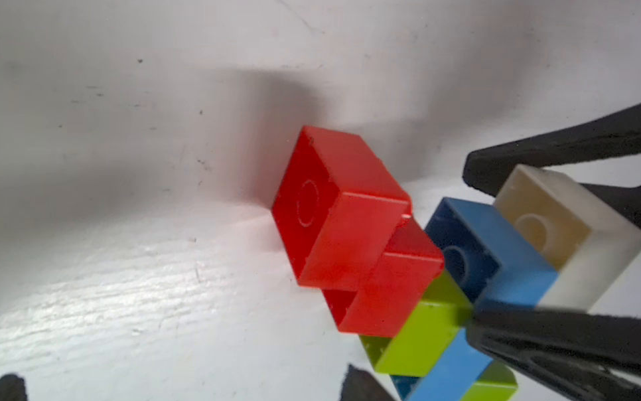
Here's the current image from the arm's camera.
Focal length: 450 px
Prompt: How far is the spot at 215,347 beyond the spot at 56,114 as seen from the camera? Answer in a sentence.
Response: The camera's distance to the spot at 215,347 is greater than its distance to the spot at 56,114 by 5.5 cm.

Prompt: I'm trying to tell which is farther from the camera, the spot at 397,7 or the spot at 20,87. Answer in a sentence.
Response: Of the spot at 397,7 and the spot at 20,87, the one with the larger depth is the spot at 397,7.

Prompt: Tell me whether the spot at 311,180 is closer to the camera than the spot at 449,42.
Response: yes

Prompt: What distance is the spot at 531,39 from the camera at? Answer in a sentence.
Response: The distance from the camera to the spot at 531,39 comes out to 22.0 cm.

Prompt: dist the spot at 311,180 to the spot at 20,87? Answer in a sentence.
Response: The direct distance between the spot at 311,180 and the spot at 20,87 works out to 7.9 cm.

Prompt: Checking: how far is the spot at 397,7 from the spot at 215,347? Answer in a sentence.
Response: Going straight from the spot at 397,7 to the spot at 215,347 covers 12.3 cm.

